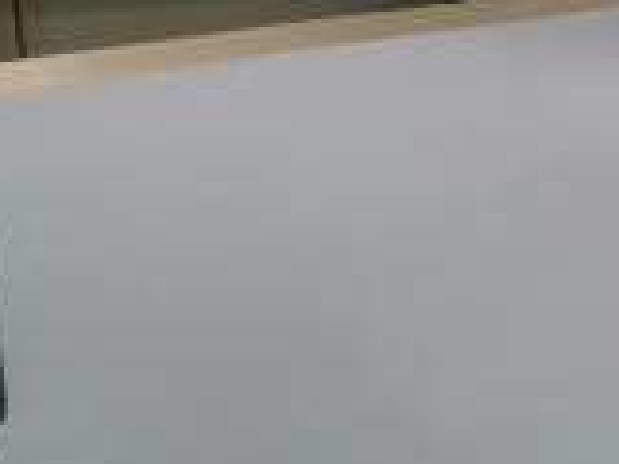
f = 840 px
Prompt: What is the true 3D distance from the spot at pixel <268, 311> to the spot at pixel <102, 415>?
Response: 6.5 cm

Prompt: How much distance separates the camera from the spot at pixel <94, 125>?
Response: 37.0 cm

Prompt: please estimate depth for the spot at pixel <299, 87>
Response: 42.2 cm

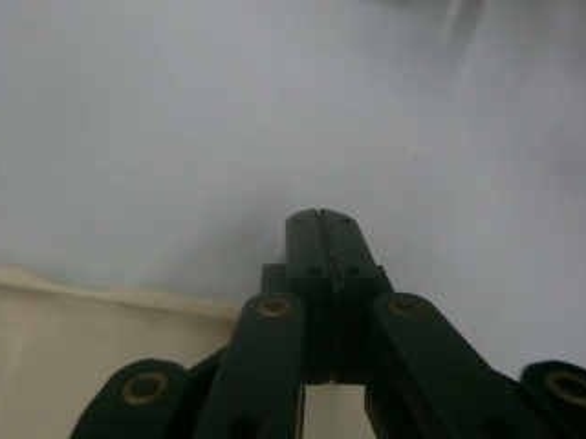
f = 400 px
Prompt: What is the true 3D distance from the spot at pixel <519, 266> to the spot at pixel <368, 22>?
Response: 11.6 cm

Prompt: How much distance separates the camera from the spot at pixel <59, 317>?
Response: 8.2 cm

Prompt: please estimate depth for the spot at pixel <209, 280>
Response: 9.6 cm

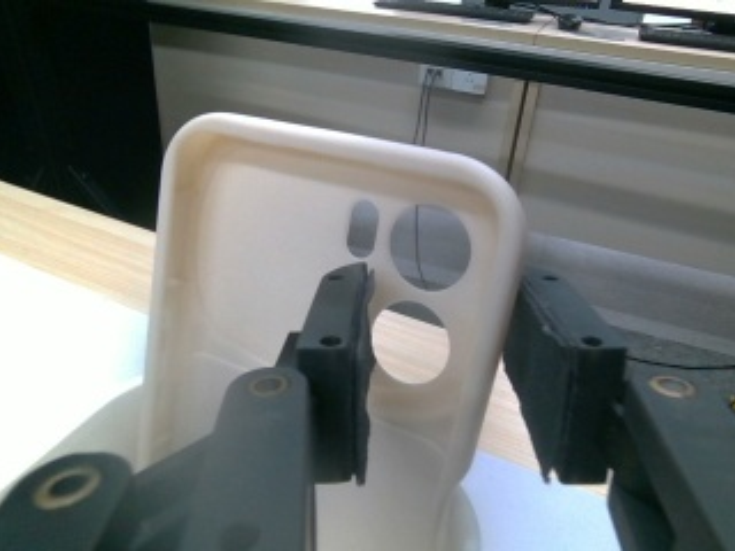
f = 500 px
Prompt: What is the true 3D distance from the spot at pixel <494, 63> to the spot at pixel <8, 295>?
Response: 75.4 cm

Prompt: How much distance separates the camera from the spot at pixel <111, 164>?
Response: 137.1 cm

Prompt: please estimate depth for the spot at pixel <65, 184>
Response: 144.8 cm

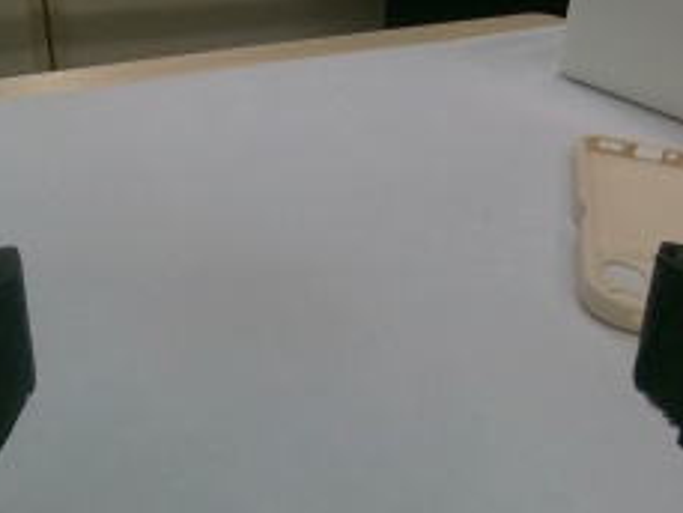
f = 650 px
Prompt: What is the true 3D distance from the spot at pixel <7, 43> to the spot at pixel <299, 463>?
Response: 142.9 cm

Prompt: How much distance separates the camera from the spot at pixel <651, 147>?
Response: 37.7 cm

Prompt: please estimate depth for the spot at pixel <436, 416>
Response: 20.9 cm

